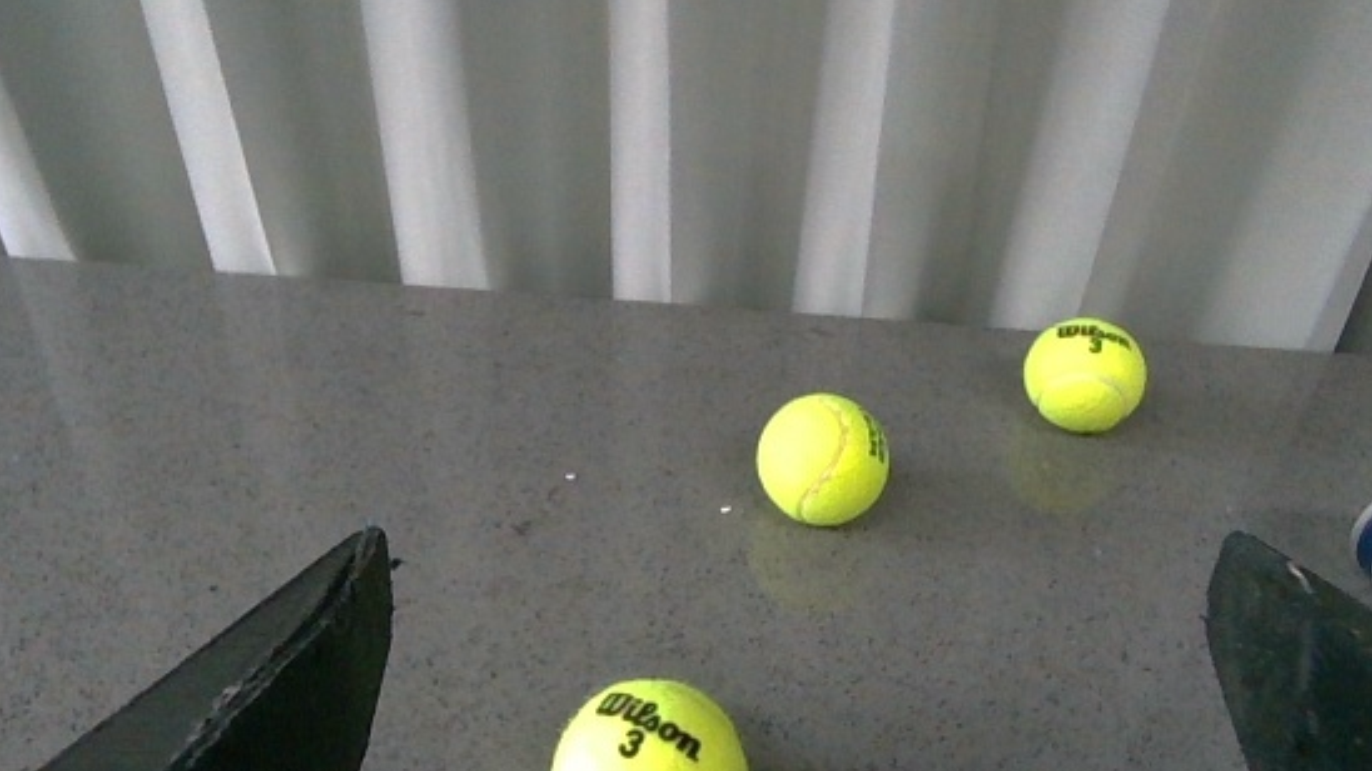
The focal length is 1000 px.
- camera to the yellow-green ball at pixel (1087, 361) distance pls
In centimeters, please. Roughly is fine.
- 58 cm
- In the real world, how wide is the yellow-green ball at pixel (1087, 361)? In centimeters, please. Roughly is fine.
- 7 cm
